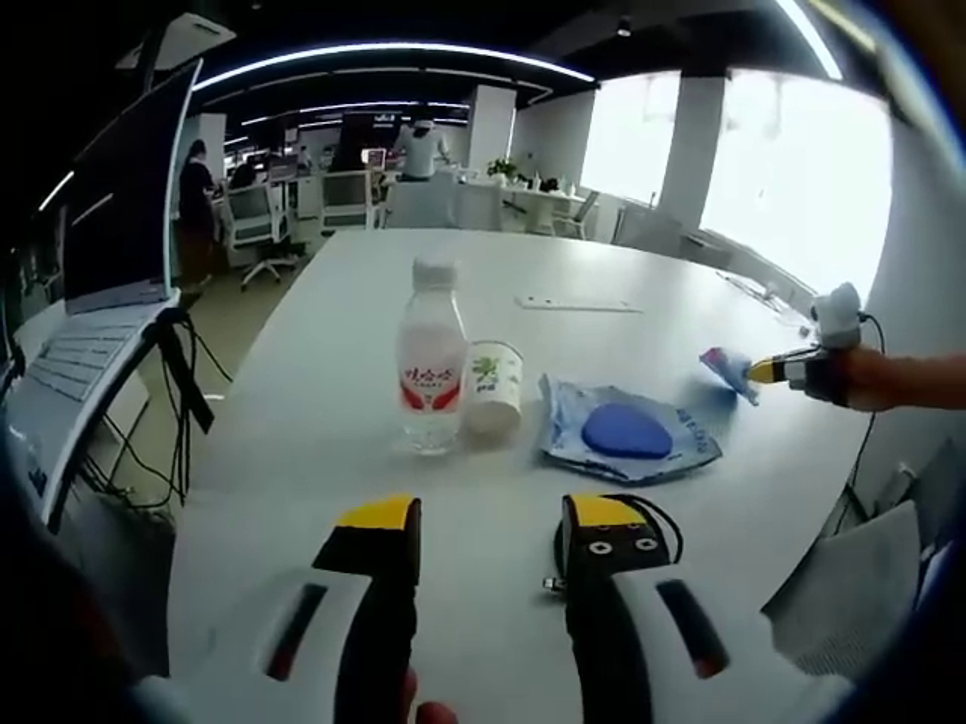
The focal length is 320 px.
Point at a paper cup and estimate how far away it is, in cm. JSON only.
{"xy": [494, 373], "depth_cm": 30.2}
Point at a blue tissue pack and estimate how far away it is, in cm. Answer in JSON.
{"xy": [609, 433], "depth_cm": 31.4}
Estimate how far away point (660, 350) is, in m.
0.507
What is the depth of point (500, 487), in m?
0.262
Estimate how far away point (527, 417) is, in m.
0.341
